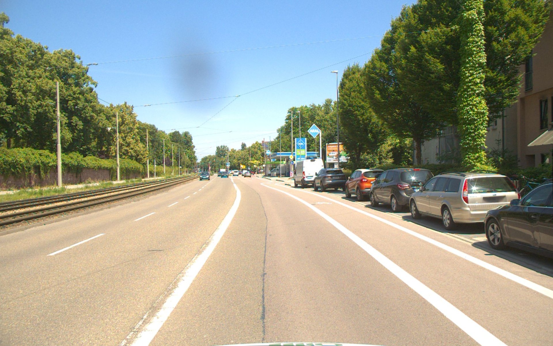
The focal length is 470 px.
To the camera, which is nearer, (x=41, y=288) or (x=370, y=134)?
(x=41, y=288)

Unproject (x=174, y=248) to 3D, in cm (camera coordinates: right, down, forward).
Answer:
(-210, 147, 919)

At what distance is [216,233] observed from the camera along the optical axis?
11110mm

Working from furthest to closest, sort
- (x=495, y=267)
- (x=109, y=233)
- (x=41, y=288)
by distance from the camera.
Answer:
(x=109, y=233), (x=495, y=267), (x=41, y=288)

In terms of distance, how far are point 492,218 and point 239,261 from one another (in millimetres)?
5771

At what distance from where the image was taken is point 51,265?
7.73 meters

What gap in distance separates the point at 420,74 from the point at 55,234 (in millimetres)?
16455

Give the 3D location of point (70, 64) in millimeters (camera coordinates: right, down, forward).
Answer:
(-27896, -13349, 61556)

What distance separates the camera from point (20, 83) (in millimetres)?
39190

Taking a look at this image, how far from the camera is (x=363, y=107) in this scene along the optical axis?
36.8 meters

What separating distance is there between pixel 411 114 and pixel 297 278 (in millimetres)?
23026

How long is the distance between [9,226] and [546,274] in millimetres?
14283

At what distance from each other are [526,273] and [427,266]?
1543 millimetres

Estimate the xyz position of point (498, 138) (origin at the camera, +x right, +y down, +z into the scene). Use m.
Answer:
(13.58, -1.90, 29.11)

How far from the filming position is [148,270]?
715 centimetres

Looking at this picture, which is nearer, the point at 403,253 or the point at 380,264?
the point at 380,264

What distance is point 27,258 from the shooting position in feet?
27.8

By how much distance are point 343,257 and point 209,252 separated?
8.12 feet

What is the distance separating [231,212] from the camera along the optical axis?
16703mm

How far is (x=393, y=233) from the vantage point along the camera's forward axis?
1196 centimetres

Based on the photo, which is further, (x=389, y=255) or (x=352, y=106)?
(x=352, y=106)

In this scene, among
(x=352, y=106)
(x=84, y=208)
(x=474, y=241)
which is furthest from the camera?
(x=352, y=106)

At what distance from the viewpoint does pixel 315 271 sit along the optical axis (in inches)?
283
